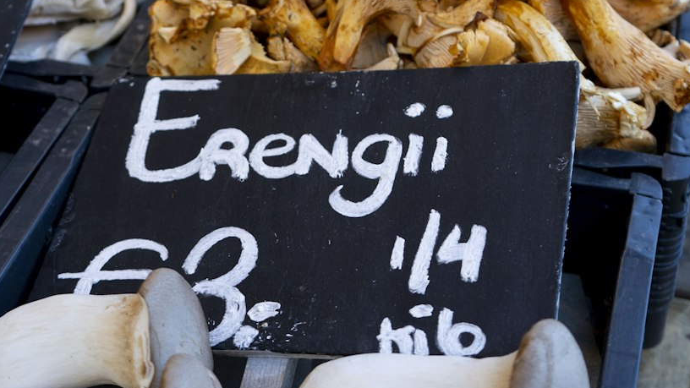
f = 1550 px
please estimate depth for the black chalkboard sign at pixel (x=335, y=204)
68.7 centimetres
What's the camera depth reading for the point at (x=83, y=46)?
84.0 centimetres
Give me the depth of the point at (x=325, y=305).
65.9 centimetres
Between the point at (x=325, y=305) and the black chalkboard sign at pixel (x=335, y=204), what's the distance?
5.0 centimetres
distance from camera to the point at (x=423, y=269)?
66.0 centimetres
